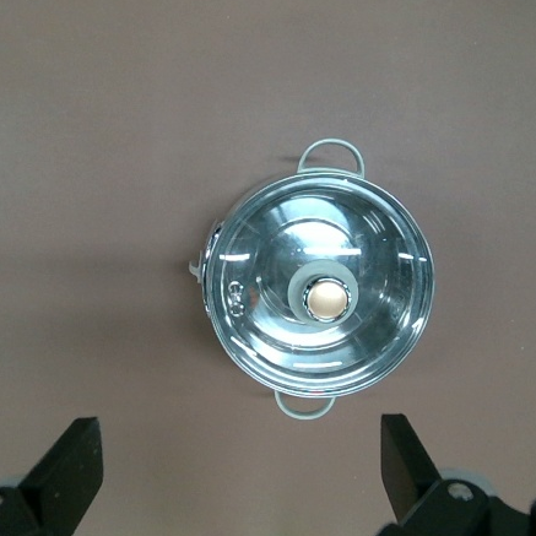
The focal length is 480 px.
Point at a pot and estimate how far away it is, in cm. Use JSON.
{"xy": [314, 270], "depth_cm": 45.6}
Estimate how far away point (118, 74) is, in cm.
59.0
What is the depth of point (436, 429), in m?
0.660
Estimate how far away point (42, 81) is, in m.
0.587
